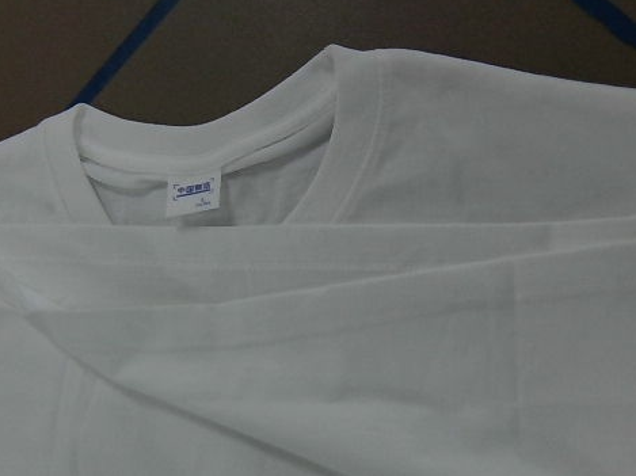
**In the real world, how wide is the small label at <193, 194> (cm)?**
1.9

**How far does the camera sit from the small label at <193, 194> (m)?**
0.323

